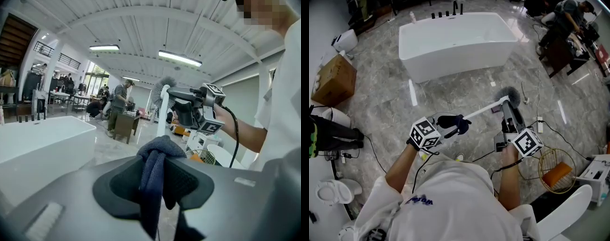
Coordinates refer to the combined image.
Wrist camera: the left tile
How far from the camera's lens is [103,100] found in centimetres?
318.7

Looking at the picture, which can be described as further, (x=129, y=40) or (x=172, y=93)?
(x=129, y=40)

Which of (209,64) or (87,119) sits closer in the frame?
(209,64)

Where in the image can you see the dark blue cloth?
(159,150)

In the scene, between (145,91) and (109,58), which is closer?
(109,58)

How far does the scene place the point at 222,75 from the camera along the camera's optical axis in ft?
7.031

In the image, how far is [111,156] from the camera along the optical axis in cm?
151.6

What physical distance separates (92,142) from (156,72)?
13.373ft

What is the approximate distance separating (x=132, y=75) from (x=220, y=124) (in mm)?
5272

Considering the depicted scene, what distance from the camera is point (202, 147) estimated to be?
1.992 m

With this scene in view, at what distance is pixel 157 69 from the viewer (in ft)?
11.429

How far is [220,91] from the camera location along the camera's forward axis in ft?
0.693

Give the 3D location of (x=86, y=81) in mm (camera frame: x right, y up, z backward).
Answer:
(-4626, 2697, -4872)

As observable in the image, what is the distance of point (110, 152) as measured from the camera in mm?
1613

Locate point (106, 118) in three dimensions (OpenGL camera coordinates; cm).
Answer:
(-197.1, 6.9, -356.9)

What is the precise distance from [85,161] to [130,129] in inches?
48.53

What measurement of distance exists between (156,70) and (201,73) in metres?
2.051

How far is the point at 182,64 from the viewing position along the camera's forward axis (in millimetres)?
2553
